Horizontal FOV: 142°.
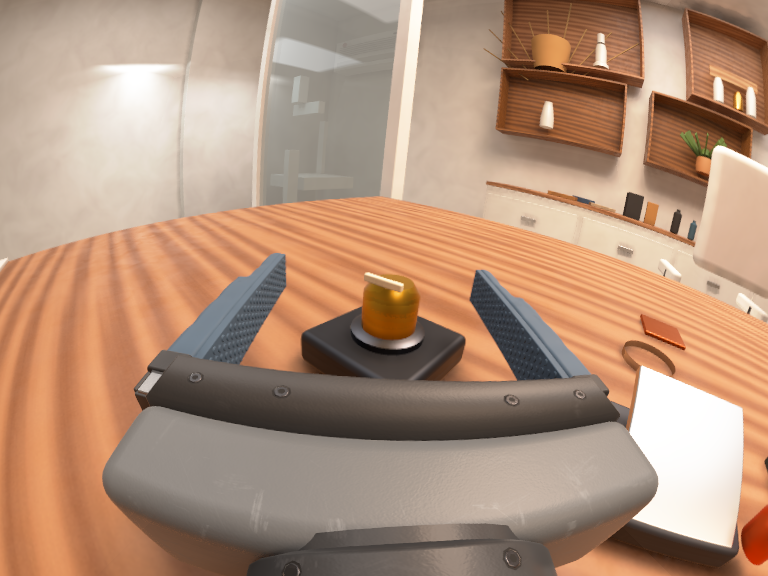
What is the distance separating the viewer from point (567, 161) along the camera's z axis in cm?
223.4

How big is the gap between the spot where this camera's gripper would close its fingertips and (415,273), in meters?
0.211

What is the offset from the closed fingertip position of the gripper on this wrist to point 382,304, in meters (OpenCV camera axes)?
(0.001, 0.017, -0.019)

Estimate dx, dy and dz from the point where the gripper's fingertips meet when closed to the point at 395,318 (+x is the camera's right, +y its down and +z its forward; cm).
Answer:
(0.9, 2.6, -1.7)

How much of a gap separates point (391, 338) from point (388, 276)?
0.138 ft

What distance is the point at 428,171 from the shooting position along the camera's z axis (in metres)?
3.138

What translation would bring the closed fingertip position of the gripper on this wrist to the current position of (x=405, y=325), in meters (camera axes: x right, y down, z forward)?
(0.016, 0.031, -0.012)

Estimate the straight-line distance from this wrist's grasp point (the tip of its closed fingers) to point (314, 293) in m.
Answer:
0.139

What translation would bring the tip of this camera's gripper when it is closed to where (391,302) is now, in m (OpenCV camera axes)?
(0.007, 0.016, -0.020)

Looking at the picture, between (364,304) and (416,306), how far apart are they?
0.110 ft

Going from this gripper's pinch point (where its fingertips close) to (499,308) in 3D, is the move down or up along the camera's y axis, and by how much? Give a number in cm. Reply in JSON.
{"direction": "down", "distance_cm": 1.8}

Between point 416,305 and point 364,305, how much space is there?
3.4 cm

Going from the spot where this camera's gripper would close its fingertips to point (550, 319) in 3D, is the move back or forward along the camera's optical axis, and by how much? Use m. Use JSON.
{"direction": "forward", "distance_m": 0.114}

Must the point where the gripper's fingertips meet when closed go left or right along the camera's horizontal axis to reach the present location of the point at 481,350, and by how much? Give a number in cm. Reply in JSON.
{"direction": "right", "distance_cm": 8.6}

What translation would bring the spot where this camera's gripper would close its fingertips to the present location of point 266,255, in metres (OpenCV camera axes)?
(-0.168, -0.040, 0.218)

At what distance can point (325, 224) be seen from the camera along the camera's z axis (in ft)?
2.101

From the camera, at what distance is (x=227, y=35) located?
227.8 cm

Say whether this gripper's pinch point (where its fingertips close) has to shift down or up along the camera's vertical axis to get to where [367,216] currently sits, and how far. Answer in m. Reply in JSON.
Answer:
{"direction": "up", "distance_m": 0.173}

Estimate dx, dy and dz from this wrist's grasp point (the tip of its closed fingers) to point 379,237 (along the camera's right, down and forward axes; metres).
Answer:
(-0.006, -0.088, 0.368)

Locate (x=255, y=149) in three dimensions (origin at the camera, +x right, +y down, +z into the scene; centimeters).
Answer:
(-94.1, -101.5, 198.5)
